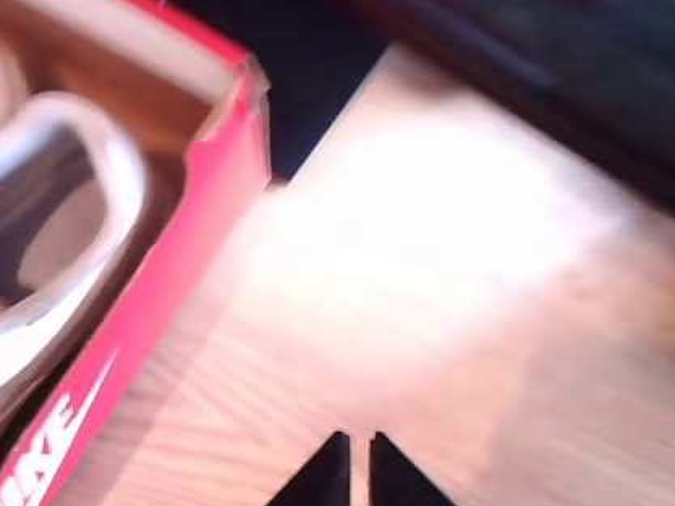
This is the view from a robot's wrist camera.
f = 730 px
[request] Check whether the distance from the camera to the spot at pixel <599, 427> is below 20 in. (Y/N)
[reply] Y.
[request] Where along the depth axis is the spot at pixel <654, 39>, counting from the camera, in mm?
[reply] 227 mm.
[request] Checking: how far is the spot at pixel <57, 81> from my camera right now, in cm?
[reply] 38.2 cm.
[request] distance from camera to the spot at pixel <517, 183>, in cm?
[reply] 39.6 cm.
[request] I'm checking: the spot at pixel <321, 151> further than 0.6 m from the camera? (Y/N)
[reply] N.
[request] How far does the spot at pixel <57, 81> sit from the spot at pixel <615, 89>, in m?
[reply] 0.271 m.
